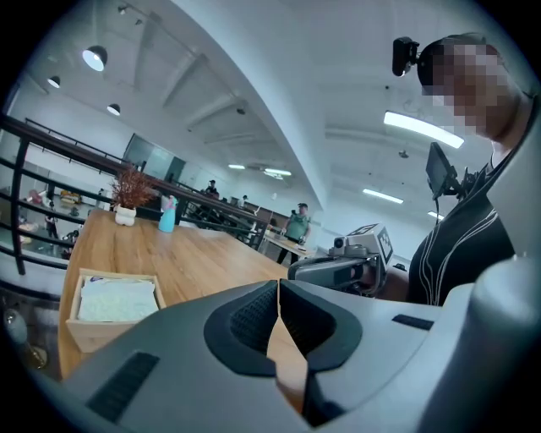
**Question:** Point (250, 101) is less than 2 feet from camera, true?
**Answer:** no

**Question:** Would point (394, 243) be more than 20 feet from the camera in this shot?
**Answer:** no

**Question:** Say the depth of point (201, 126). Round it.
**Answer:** 14 feet

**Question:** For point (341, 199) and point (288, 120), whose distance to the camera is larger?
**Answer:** point (341, 199)

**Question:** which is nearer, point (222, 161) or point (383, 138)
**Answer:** point (383, 138)

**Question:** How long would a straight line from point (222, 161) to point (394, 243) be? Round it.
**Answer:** 28 feet

